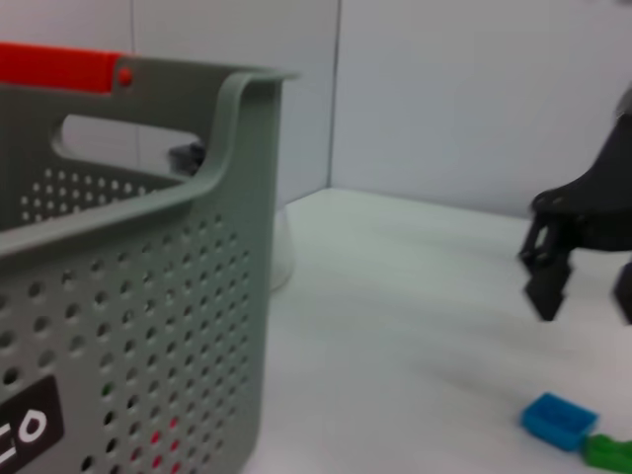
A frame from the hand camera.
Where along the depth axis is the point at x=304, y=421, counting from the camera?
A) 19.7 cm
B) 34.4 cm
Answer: B
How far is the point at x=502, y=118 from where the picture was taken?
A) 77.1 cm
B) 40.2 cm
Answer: A
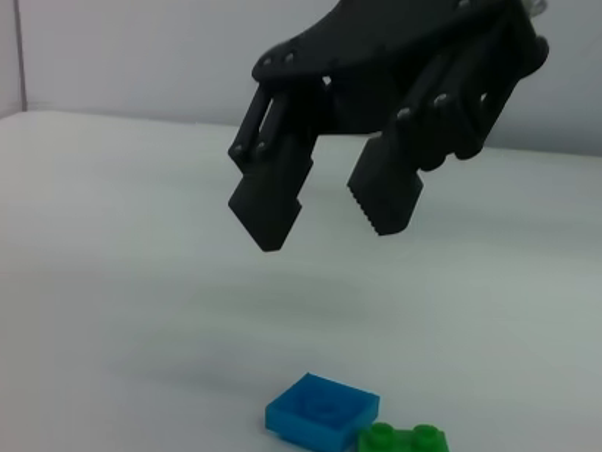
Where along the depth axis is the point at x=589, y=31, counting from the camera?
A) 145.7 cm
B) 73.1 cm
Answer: B
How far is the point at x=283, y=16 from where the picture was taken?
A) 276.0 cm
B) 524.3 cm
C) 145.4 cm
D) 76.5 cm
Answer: D
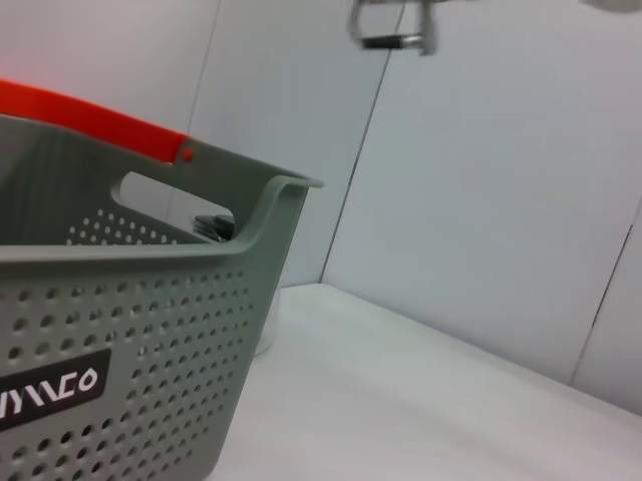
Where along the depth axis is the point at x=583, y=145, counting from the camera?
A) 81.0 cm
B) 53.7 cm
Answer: A
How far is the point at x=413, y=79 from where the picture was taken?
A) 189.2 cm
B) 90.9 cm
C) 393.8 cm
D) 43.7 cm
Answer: B
